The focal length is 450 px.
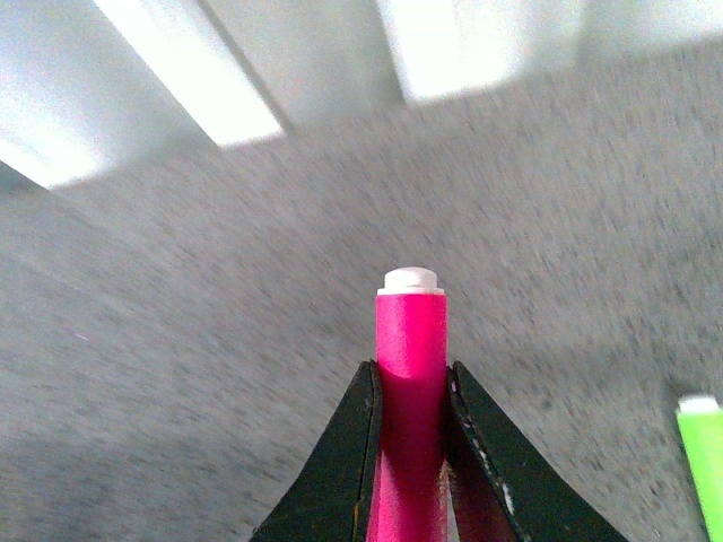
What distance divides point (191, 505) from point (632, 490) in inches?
7.45

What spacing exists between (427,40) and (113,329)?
9.84 inches

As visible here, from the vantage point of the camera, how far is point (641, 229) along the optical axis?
20.2 cm

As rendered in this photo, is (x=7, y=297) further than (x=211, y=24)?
Yes

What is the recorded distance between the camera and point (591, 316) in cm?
19.3

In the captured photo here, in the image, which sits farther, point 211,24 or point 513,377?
point 211,24

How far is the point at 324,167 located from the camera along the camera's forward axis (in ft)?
0.92

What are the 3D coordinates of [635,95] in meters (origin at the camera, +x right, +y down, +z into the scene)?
(0.143, -0.095, 0.234)

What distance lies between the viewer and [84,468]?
24.1 cm

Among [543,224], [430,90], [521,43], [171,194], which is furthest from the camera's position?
[171,194]

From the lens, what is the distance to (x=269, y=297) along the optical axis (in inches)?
9.87

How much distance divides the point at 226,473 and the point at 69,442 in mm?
106

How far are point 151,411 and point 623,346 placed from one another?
234 mm

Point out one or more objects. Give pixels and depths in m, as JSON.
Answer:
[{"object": "pink pen", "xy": [409, 340], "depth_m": 0.087}]

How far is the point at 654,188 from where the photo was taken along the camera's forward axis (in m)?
0.21

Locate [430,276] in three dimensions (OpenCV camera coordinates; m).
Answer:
(0.015, 0.000, 0.096)

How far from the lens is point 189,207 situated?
11.92 inches

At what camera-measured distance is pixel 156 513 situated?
0.22 metres
